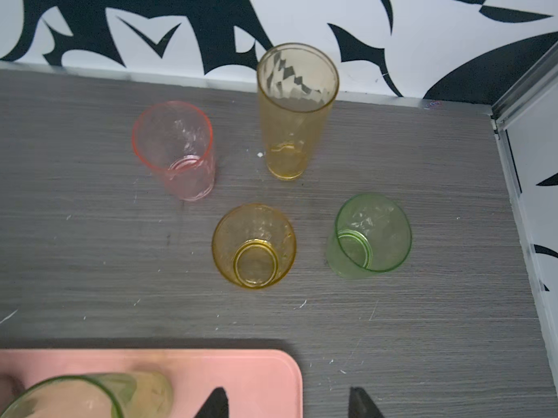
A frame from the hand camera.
Input: How much approach distance remains between the fingertips and the amber tumbler near (x=297, y=75), in centimetres? Round it. Format: JSON
Output: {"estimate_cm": 30}
Input: Which way, up or down in the wrist camera picture, should the jaws move so they point straight at the amber tumbler near (x=297, y=75)? Format: JSON
Output: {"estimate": "up"}
Input: right shift needed to reach the amber tumbler near (x=297, y=75)? Format: JSON
Output: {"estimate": true}
